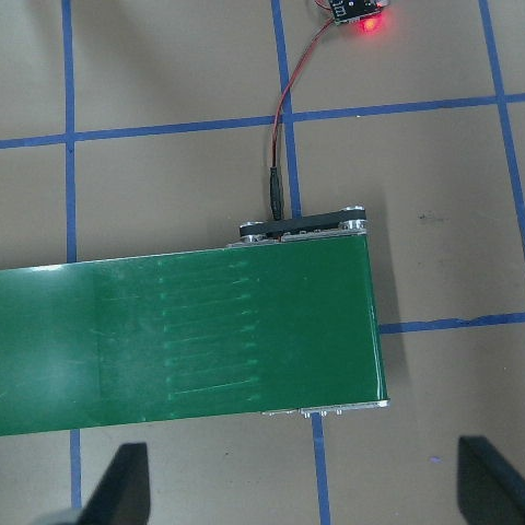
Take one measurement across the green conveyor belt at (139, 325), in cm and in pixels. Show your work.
Actual span ≈ 14.2 cm
Opposite edges: (133, 258), (148, 420)
Span in the image = √((148 − 133)² + (420 − 258)²) = 163 px
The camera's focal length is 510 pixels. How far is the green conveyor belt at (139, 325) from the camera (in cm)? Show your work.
Distance = focal length × actual span / span in the image = 510 × 14.2 / 163 = 44.4 cm
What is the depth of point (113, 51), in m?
0.558
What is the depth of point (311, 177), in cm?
53.6
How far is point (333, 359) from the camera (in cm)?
44.1
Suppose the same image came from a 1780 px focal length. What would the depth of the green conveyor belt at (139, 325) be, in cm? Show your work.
Distance = focal length × actual span / span in the image = 1780 × 14.2 / 163 = 155.1 cm
